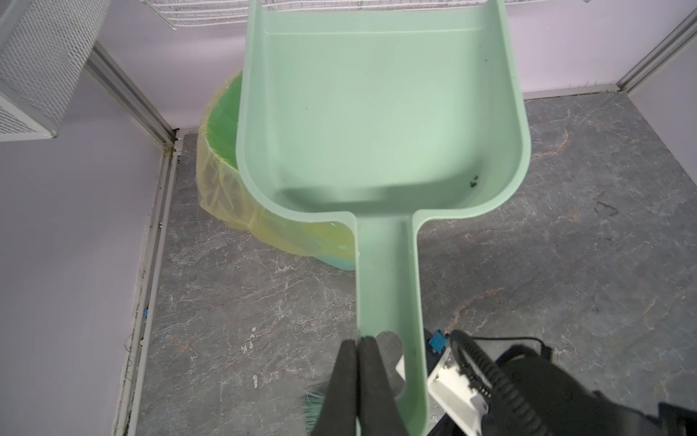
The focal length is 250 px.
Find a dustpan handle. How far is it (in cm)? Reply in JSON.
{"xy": [388, 295], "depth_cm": 10.0}
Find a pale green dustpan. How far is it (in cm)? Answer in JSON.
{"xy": [383, 135], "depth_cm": 15.0}
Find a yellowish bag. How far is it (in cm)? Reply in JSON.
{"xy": [245, 214], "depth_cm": 22.6}
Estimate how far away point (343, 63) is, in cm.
15.3
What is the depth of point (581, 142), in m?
0.570
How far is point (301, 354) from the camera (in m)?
0.391
